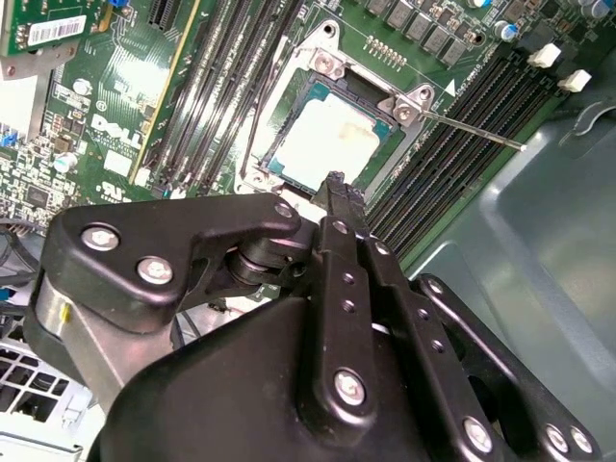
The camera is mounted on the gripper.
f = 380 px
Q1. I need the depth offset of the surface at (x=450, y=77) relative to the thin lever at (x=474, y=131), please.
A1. about 1.4 in

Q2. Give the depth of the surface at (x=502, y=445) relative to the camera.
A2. about 2.6 in

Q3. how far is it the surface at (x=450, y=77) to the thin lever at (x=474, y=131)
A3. about 1.9 in

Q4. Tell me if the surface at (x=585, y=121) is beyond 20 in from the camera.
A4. no

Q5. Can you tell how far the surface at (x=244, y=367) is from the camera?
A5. about 2.5 in

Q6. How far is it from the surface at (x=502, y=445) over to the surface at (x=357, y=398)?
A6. about 1.1 in

